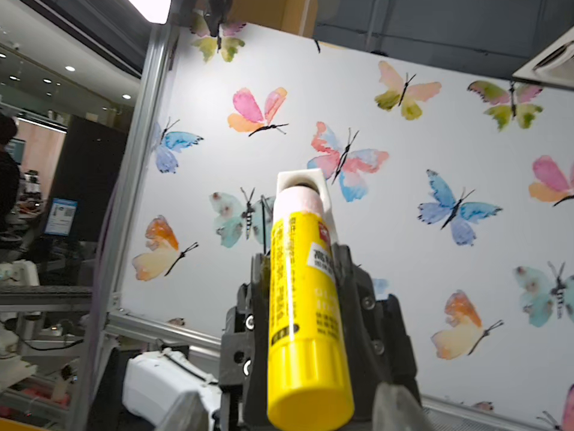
- please estimate depth for the surface at (352, 301)
[A] 16.6 cm
[B] 2.5 cm
[C] 8.9 cm
[D] 4.8 cm
- [A] 16.6 cm
- Compute the norm of the vector from the surface at (182, 117) to the surface at (352, 301).
[A] 139.0 cm
[B] 13.1 cm
[C] 63.2 cm
[D] 28.8 cm
- [C] 63.2 cm
- Not the pixel distance, the real one: how far is the surface at (526, 122) from the surface at (271, 77)?
[A] 46.5 cm
[B] 104.8 cm
[C] 69.8 cm
[D] 157.3 cm
- [A] 46.5 cm
